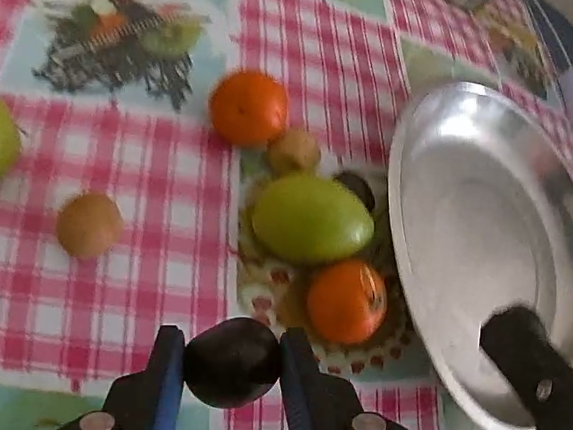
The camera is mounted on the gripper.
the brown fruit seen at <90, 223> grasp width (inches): 1.0
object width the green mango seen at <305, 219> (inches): 2.1
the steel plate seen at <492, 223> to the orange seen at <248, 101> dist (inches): 7.6
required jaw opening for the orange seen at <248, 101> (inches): 1.4
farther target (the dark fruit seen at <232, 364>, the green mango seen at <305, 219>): green mango
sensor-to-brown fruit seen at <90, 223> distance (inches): 6.4
